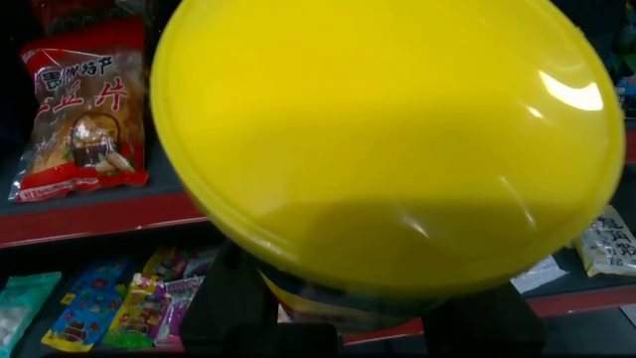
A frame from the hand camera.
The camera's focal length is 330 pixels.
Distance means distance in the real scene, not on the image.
How far is the spot at (604, 239) from the spot at (88, 173)?

It comes to 99.9 cm.

Depth estimate for the spot at (604, 239), please.

The spot at (604, 239) sits about 72.6 cm away.

How far apart are the spot at (95, 324) and the spot at (576, 250) in real space, point to point?

Roughly 109.8 cm in a straight line.

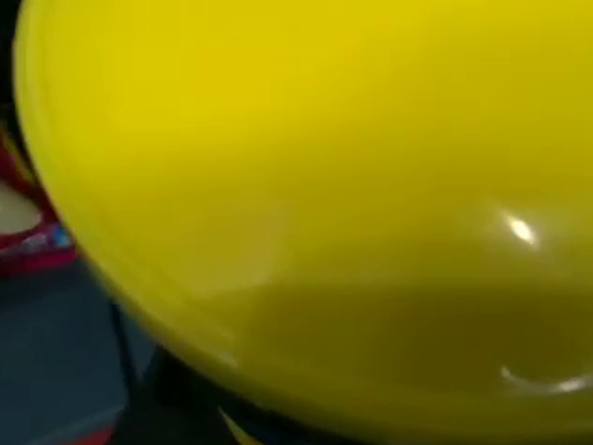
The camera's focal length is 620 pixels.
How far is the spot at (49, 305) from the spot at (57, 417)?

It comes to 11.6 cm.

Depth estimate for the spot at (40, 440), please.

The spot at (40, 440) sits about 37.4 cm away.

How far apart are the spot at (98, 335) and the spot at (81, 348) in real space, point to point?

Roughly 1.4 cm in a straight line.

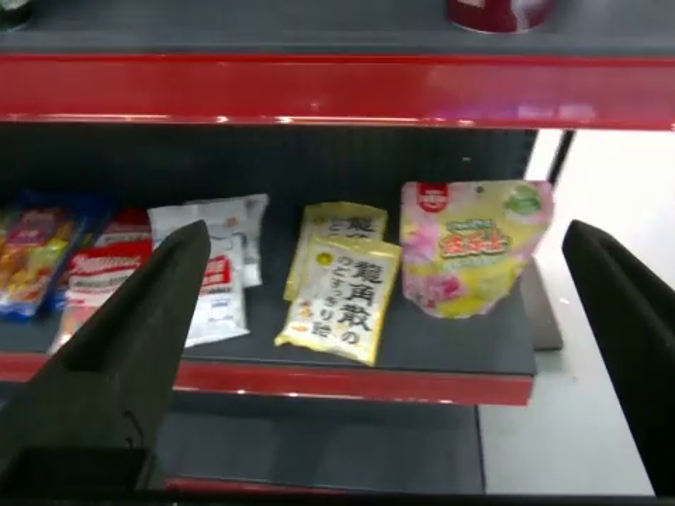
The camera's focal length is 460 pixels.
How far is the spot at (551, 449) from the spot at (288, 302)?

It comes to 70.6 cm.

Depth estimate for the spot at (447, 457), please.

The spot at (447, 457) sits about 90.1 cm away.

How far apart are the spot at (13, 153) and the spot at (37, 156) in real space, point to point?

Roughly 3.8 cm in a straight line.

